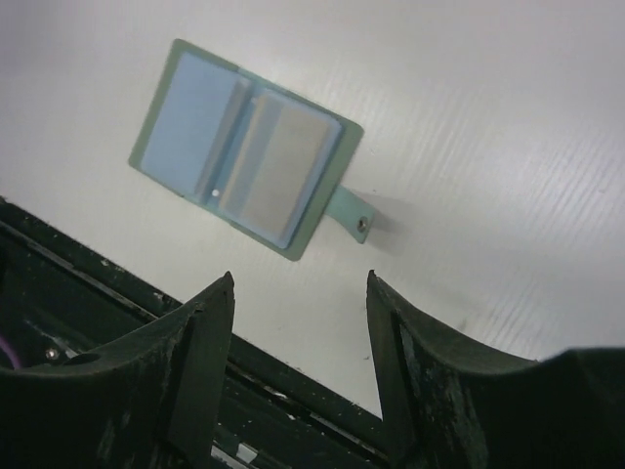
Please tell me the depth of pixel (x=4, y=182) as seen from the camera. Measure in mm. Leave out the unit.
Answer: 355
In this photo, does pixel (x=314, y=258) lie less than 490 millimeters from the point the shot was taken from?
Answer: yep
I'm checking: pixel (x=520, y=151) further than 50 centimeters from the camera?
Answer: nope
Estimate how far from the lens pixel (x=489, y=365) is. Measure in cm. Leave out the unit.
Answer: 6.6
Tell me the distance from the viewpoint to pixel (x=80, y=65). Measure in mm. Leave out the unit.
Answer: 316
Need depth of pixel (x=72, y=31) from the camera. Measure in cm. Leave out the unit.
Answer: 31.6
